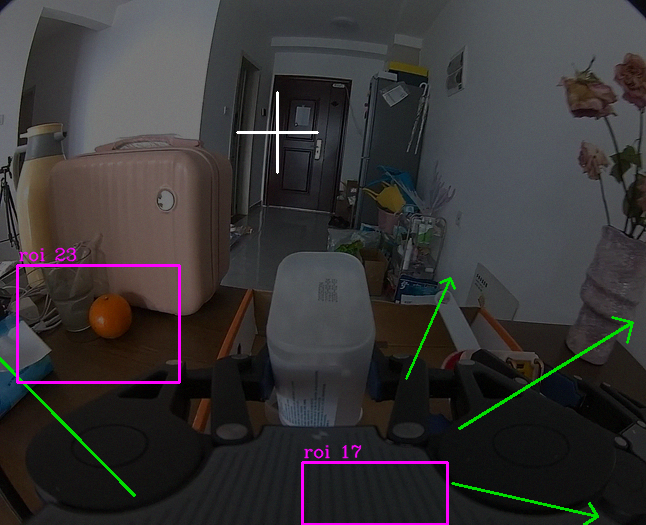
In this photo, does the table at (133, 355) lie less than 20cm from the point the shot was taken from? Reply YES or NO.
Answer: NO
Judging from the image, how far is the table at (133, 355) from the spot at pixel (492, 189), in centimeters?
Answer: 154
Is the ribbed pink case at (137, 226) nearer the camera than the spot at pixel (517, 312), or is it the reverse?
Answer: ribbed pink case at (137, 226)
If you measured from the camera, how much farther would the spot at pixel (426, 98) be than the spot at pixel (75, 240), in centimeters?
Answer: 207
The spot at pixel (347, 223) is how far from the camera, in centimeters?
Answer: 376
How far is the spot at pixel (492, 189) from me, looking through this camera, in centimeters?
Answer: 128
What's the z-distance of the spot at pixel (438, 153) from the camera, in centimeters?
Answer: 216
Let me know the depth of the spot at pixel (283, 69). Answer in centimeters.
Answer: 387
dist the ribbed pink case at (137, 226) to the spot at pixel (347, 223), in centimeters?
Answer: 350
